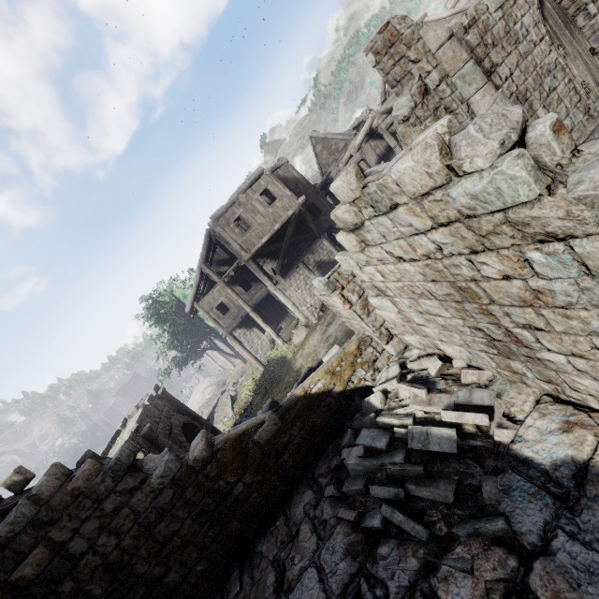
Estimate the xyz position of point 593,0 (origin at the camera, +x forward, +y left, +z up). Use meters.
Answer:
(8.82, -8.67, 8.81)

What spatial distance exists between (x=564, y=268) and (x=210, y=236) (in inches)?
759

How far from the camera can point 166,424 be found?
13.3 m

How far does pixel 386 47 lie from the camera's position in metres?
7.45

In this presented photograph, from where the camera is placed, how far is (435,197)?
294 cm

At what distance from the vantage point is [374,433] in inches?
221

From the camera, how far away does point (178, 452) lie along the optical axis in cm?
1137

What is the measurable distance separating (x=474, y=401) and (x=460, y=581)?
2381mm

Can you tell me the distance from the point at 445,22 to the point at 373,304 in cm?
3069

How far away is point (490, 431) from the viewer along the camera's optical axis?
4.57 m

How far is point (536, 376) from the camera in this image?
4242 mm

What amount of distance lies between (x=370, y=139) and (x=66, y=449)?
231 feet

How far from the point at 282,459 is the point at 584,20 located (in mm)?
15133

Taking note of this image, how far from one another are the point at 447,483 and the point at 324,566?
2.66m

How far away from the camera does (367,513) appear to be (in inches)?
199

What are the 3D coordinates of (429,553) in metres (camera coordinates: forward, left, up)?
(4.08, -1.77, -3.46)

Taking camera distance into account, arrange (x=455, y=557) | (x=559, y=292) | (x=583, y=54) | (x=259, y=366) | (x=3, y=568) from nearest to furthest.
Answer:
(x=559, y=292) < (x=455, y=557) < (x=3, y=568) < (x=583, y=54) < (x=259, y=366)

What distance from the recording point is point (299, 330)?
19.8 metres

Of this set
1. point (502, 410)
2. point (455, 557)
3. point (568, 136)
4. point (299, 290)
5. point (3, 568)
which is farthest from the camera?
point (299, 290)

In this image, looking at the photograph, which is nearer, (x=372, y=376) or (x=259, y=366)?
(x=372, y=376)

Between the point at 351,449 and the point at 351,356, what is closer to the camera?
the point at 351,449

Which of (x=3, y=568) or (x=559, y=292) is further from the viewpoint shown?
(x=3, y=568)

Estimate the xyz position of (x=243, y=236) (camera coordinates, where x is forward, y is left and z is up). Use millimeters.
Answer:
(17844, 3318, 3764)
